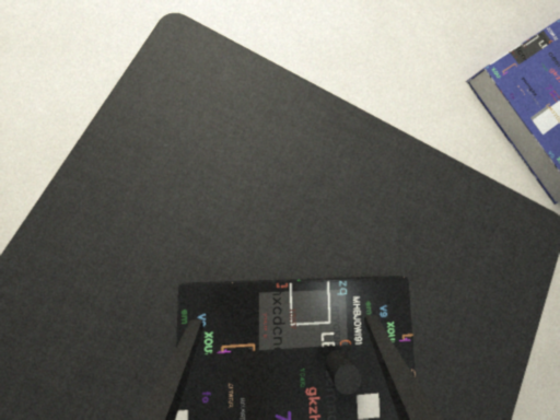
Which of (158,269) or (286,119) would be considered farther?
(286,119)

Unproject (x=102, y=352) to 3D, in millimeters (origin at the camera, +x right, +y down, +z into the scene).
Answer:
(-126, 101, 167)

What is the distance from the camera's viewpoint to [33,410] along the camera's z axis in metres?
0.159

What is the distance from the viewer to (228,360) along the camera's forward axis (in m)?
0.165

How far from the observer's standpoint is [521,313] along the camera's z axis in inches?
8.01

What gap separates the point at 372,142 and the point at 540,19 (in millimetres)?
240

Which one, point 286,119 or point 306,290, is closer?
point 306,290

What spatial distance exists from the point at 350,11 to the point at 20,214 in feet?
1.068

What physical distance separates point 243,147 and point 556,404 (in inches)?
13.45

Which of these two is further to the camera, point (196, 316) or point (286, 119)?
point (286, 119)

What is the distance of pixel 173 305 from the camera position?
175mm

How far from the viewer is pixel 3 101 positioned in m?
0.182

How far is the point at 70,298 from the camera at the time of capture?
16.9 cm

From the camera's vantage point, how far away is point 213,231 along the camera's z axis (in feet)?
0.606

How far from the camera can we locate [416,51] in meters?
0.226

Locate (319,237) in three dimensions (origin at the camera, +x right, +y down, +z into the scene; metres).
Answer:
(0.033, 0.023, 0.193)

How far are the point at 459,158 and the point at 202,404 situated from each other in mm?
288

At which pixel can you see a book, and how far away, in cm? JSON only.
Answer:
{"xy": [290, 347], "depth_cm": 17.1}
